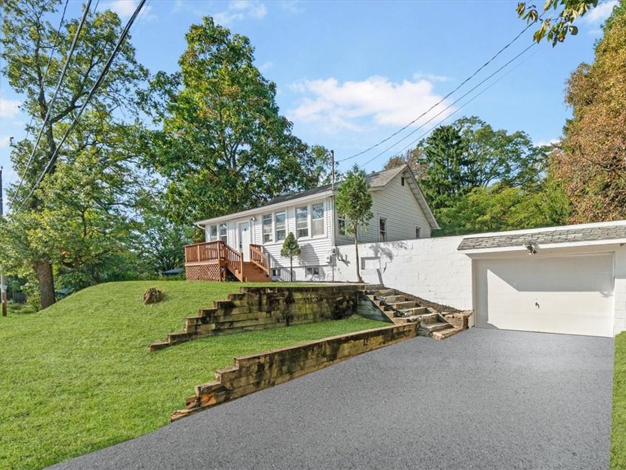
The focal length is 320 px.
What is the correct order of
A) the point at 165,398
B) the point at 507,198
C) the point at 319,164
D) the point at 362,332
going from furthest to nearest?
the point at 319,164, the point at 507,198, the point at 362,332, the point at 165,398

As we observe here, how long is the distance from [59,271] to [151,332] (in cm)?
1546

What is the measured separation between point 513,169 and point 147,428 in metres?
30.4

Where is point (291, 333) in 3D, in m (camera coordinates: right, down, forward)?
(-0.47, 2.25, 7.40)

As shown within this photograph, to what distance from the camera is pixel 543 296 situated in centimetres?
841

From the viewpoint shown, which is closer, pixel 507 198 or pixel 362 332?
pixel 362 332

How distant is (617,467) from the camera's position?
2.76m

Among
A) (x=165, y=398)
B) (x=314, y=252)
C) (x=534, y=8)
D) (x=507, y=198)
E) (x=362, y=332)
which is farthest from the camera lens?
(x=507, y=198)

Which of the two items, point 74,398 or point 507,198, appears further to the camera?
point 507,198

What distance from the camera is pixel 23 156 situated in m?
18.4

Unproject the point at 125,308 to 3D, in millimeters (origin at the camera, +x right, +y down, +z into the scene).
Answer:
(-5163, 2036, 9206)

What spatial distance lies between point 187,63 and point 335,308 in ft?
69.3

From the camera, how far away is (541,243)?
8053 millimetres

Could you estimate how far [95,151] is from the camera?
728 inches

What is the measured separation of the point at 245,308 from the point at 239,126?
59.0ft

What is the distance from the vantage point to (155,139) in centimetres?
2168

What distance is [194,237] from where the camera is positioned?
26.6 metres

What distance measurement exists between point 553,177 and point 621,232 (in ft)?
31.7

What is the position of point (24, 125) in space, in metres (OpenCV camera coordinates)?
(-14.90, -5.68, 17.51)

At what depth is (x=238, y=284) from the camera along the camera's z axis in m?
11.2

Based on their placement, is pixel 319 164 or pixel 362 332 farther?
pixel 319 164

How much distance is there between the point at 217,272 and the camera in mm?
13742

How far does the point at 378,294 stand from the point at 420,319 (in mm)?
1855
